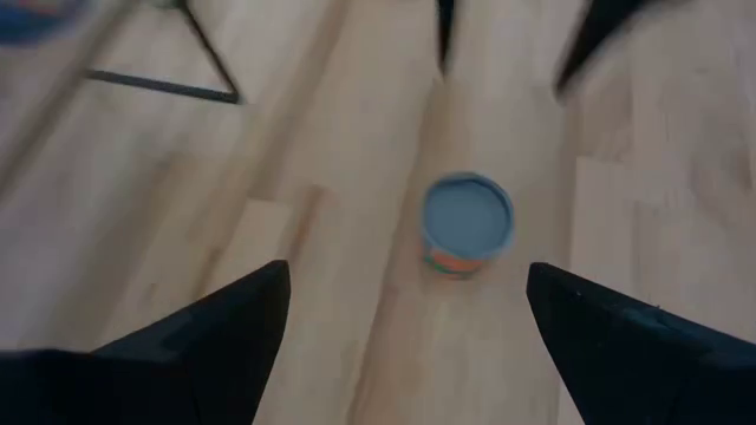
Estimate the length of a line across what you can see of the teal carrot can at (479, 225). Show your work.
Physical span ≈ 6.1 cm
Opposite edges: (422, 225), (513, 225)
Apparent span = 513 − 422 = 91 px
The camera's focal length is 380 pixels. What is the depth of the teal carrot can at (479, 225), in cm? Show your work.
Distance from the camera = focal length × physical span / apparent span = 380 × 6.1 / 91 = 25.5 cm
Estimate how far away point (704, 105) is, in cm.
35.1
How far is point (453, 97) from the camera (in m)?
0.368
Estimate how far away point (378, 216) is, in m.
0.323
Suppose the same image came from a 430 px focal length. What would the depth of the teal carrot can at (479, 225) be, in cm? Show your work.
Distance from the camera = focal length × physical span / apparent span = 430 × 6.1 / 91 = 28.8 cm
